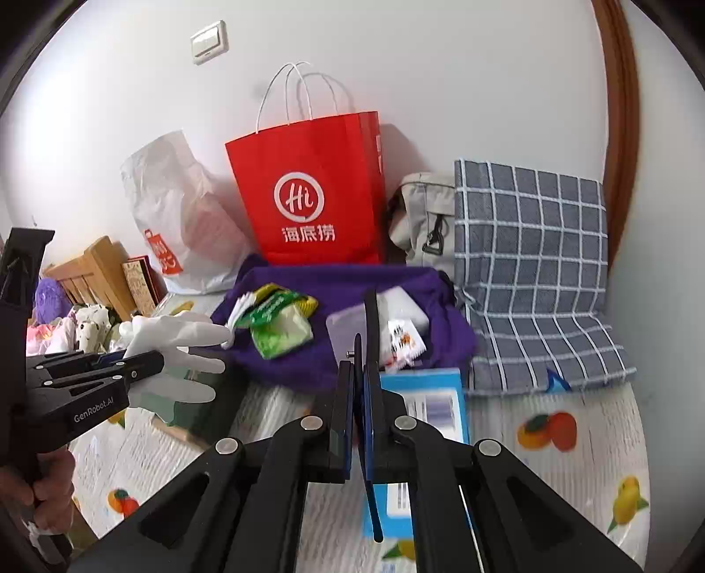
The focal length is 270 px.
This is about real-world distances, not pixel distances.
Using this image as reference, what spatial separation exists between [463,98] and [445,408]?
0.473m

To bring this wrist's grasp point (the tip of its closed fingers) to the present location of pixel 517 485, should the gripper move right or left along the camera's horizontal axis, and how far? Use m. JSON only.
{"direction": "right", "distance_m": 0.037}

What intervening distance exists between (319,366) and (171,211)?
1.145 feet

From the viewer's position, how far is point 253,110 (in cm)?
40.5

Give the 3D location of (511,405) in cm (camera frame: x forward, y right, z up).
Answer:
(26.2, 17.6, -12.2)

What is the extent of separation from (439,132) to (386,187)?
0.146m

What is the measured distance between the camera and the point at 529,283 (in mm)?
329

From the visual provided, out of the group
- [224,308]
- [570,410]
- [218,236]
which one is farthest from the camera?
[218,236]

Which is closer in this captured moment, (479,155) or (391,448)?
(391,448)

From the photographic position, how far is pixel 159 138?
0.281 meters

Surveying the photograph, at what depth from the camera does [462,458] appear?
61mm

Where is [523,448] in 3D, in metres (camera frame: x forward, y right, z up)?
(0.219, 0.177, -0.159)

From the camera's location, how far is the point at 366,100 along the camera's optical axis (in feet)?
1.246

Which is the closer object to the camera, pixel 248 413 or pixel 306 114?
pixel 248 413

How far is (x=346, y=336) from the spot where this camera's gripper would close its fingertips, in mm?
240

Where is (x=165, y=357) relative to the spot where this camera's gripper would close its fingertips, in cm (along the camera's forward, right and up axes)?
(5.0, -16.0, -1.1)

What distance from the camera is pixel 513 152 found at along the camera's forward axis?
38.7 cm

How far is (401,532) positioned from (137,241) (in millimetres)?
1011

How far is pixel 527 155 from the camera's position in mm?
381

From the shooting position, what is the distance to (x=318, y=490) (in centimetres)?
22.4

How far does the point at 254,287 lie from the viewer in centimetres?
46.4

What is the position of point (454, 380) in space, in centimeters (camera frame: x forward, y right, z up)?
(23.9, 9.1, -7.7)

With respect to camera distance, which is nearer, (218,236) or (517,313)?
(517,313)

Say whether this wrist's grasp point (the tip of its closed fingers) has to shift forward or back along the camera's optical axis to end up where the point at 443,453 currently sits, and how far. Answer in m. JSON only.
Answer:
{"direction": "back", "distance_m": 0.071}

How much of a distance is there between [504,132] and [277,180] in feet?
1.331

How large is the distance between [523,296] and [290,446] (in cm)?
37.6

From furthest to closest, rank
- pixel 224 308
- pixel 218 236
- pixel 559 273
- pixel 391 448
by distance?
pixel 218 236 → pixel 224 308 → pixel 559 273 → pixel 391 448
